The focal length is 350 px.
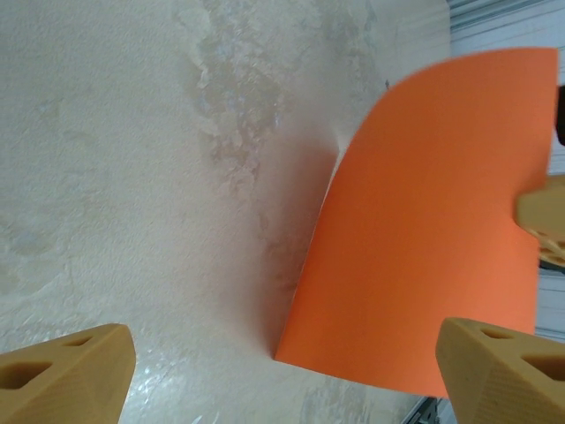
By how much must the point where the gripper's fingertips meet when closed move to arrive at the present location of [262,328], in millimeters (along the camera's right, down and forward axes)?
(-13, 51, 153)

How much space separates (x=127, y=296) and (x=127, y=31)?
0.436ft

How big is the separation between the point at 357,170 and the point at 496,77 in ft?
0.315

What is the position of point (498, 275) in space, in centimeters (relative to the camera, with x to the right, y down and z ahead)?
(11.7, 3.5, 18.2)

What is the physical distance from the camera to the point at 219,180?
218mm

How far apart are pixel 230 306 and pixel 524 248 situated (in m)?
0.174

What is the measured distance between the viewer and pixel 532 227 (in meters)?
0.176

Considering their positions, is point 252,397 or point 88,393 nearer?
point 88,393

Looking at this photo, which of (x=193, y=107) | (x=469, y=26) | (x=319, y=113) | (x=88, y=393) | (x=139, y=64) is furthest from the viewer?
(x=469, y=26)

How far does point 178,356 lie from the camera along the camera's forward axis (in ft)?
0.630

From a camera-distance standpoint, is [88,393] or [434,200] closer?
[88,393]

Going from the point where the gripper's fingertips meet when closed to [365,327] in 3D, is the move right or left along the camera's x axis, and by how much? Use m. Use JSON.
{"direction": "right", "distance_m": 0.049}

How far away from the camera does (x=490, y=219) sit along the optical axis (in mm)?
185

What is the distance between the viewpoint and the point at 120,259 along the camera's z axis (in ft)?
0.549

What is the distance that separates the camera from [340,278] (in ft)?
0.703

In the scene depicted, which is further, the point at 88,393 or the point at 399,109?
the point at 399,109

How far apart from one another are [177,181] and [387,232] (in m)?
0.125

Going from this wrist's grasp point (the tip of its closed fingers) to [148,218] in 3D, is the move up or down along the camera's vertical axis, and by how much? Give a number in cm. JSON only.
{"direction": "up", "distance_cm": 3.0}

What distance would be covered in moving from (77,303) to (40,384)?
0.330 ft

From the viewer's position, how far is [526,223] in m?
0.177

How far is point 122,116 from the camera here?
6.67 inches

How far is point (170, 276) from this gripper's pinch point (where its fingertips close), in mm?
113

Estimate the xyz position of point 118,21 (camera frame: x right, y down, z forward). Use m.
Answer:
(-0.079, -0.093, 0.169)

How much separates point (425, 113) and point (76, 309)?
217 mm

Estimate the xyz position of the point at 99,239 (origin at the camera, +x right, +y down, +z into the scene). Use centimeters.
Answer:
(-8.4, 1.4, 16.0)

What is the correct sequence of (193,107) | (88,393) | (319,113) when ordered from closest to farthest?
(88,393), (193,107), (319,113)

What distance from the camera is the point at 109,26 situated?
0.541 feet
